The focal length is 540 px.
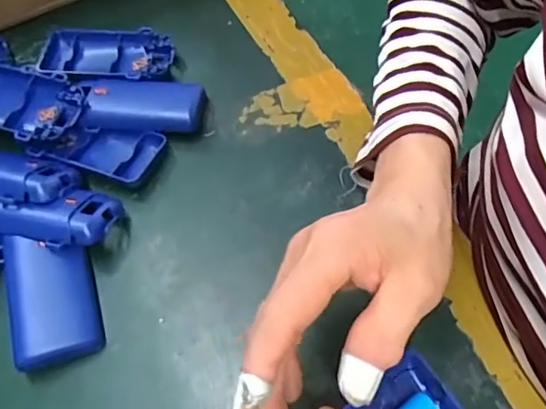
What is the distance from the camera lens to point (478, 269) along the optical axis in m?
0.321

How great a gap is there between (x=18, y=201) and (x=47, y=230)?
0.025 meters

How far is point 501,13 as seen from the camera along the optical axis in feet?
1.072

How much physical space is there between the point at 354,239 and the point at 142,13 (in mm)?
312

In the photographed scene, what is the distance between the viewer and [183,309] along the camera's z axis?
0.335 meters

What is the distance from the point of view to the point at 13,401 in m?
0.316

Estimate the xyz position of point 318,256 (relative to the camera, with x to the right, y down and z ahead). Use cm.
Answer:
(1.9, 2.0, 22.0)

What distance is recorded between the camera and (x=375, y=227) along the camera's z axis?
23.1 centimetres

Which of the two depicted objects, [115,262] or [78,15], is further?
[78,15]

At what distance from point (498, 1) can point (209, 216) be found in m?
0.231

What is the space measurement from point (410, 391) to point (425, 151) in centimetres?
11.6

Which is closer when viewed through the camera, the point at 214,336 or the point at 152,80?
the point at 214,336

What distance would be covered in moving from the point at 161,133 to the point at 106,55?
8.9 cm

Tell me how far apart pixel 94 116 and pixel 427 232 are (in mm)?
251

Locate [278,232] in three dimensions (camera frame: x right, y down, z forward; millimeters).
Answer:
(5, 17, 351)

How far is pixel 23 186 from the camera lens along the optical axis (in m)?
0.336

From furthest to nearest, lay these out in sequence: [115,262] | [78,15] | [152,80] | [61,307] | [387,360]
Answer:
[78,15]
[152,80]
[115,262]
[61,307]
[387,360]

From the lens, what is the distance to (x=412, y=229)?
0.772 feet

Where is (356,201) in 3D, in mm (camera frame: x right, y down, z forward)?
(57, -3, 358)

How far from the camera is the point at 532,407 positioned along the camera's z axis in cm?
29.4

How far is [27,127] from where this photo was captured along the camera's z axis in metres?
0.375

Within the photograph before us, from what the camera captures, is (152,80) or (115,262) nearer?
(115,262)

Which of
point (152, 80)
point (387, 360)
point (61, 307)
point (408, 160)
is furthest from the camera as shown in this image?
point (152, 80)
